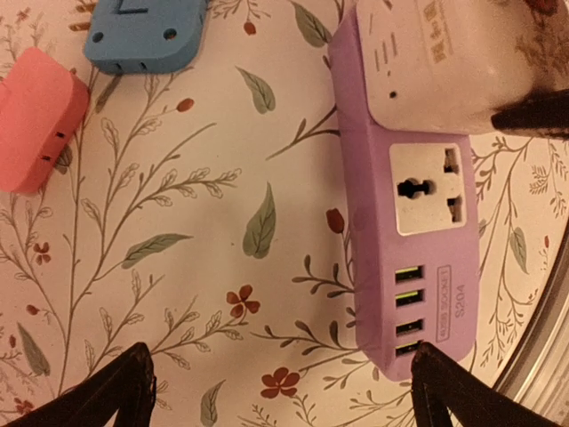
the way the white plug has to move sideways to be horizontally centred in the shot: left.
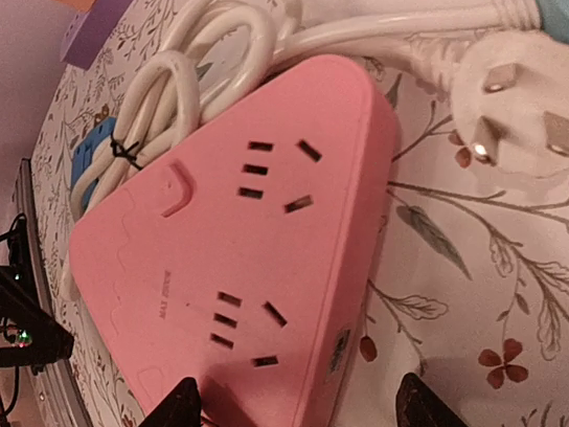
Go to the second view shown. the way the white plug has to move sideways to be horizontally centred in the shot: left.
